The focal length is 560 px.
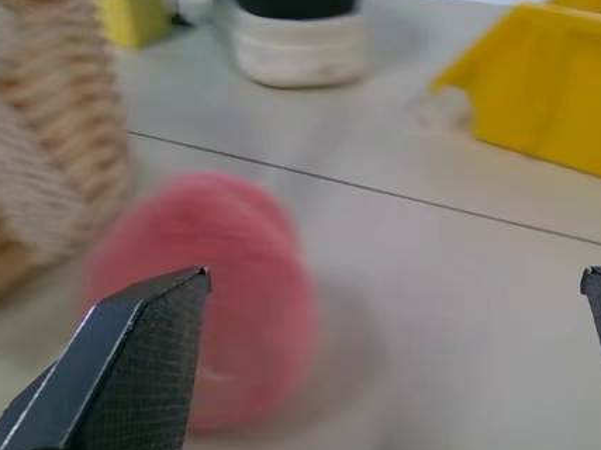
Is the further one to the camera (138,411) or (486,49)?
(486,49)

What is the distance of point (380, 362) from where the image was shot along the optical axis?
18.9 centimetres

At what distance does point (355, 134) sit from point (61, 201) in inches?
7.17

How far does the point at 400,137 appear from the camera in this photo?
13.45 inches

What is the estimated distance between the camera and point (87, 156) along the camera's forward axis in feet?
0.778

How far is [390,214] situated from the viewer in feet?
0.909

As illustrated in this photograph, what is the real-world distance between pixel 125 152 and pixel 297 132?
116 mm

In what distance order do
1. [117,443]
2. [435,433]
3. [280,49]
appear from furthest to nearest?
[280,49]
[435,433]
[117,443]

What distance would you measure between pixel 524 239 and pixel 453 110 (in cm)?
13.8

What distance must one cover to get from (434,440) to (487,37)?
0.678 ft

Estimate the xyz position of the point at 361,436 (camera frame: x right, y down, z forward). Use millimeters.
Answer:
(19, 65, 166)

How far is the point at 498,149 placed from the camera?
0.324 m

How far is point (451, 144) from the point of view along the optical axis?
1.090 ft

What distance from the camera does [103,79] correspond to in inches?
9.65

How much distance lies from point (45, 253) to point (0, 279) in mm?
19

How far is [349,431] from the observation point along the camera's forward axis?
0.549 ft

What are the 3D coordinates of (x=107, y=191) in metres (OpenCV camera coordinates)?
(-0.084, -0.014, 0.251)

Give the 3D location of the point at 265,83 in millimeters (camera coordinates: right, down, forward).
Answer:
(-23, -96, 389)

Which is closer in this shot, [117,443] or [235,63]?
[117,443]

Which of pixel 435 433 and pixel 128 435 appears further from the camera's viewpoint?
pixel 435 433

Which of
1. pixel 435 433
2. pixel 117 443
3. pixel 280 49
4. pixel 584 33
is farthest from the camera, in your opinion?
pixel 280 49

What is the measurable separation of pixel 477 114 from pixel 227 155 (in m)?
0.142

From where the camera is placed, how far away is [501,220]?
0.273m
